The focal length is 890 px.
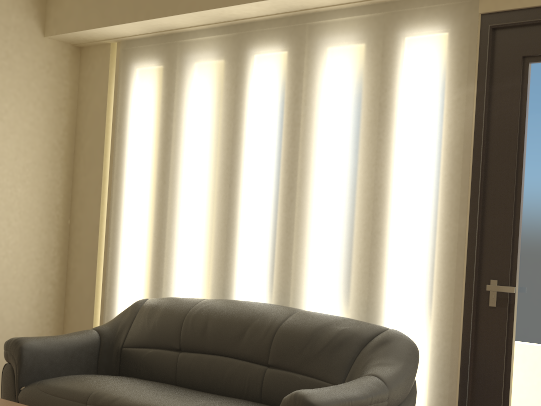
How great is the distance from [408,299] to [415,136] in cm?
85

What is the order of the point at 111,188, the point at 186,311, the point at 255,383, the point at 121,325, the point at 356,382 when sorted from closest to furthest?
1. the point at 356,382
2. the point at 255,383
3. the point at 186,311
4. the point at 121,325
5. the point at 111,188

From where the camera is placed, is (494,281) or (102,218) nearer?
(494,281)

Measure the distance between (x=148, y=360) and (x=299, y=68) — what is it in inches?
74.7

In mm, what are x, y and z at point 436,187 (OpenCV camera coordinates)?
(844, -80, 4467)

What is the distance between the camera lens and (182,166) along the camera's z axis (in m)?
5.79

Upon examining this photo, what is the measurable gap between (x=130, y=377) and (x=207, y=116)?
1680 mm

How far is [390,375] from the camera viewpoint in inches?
160

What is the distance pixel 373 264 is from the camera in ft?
15.4

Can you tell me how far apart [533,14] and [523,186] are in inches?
32.5

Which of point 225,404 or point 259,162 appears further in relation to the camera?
point 259,162

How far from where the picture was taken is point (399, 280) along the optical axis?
458 cm

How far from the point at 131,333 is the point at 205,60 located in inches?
69.4

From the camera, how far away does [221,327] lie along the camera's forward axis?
486 centimetres

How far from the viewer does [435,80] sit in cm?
453

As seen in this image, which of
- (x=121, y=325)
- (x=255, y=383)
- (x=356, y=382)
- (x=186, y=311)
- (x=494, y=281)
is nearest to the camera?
(x=356, y=382)

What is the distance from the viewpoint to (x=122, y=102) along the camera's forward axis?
6.26 metres

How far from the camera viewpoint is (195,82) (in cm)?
577

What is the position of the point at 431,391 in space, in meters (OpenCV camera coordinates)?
(0.81, 0.95, 4.39)

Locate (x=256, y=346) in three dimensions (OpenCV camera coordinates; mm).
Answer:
(-72, 753, 4654)

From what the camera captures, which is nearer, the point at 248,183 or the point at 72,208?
the point at 248,183

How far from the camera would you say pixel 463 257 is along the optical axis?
14.2 ft

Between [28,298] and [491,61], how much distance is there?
12.1 ft
